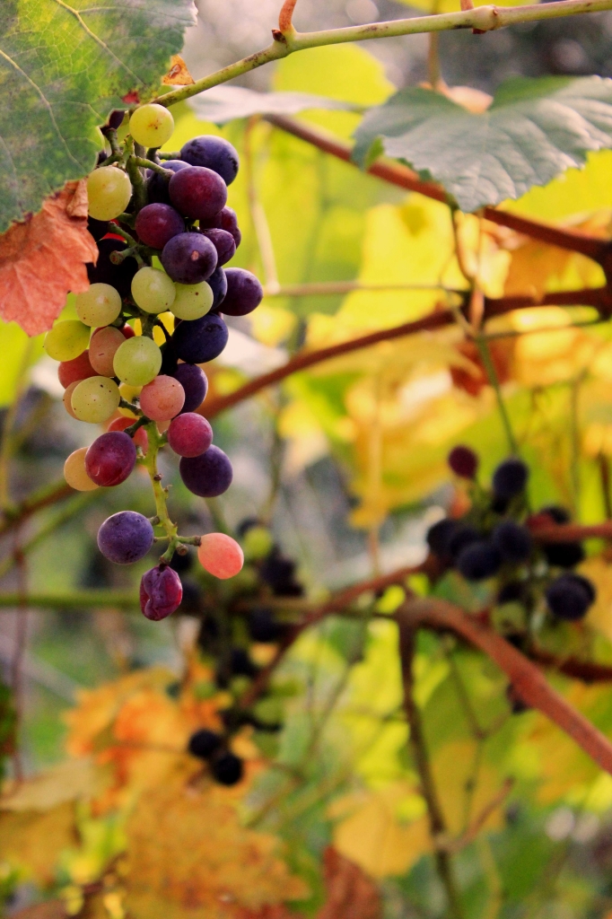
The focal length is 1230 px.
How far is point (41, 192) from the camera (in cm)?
30.1
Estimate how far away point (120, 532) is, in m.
0.295
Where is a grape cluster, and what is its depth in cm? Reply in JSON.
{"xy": [128, 361], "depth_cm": 29.3}
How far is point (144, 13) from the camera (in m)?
0.318
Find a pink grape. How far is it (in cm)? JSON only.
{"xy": [110, 459], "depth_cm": 29.6}
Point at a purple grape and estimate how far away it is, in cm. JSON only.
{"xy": [213, 155], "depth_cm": 32.2}
